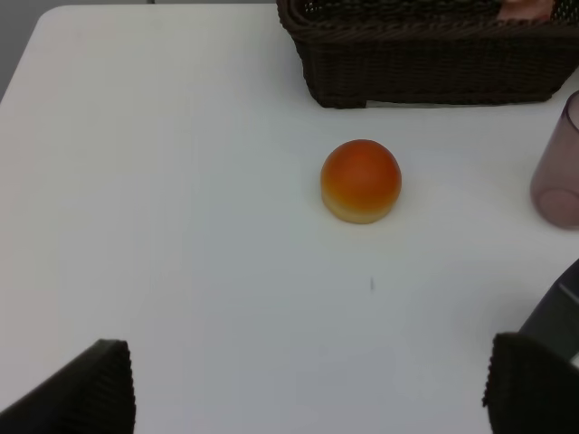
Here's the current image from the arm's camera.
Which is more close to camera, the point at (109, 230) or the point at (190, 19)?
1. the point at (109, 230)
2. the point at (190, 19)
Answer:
1
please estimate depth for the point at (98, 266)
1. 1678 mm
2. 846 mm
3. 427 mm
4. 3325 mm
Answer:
3
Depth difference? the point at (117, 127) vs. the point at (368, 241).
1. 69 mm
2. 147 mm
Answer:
1
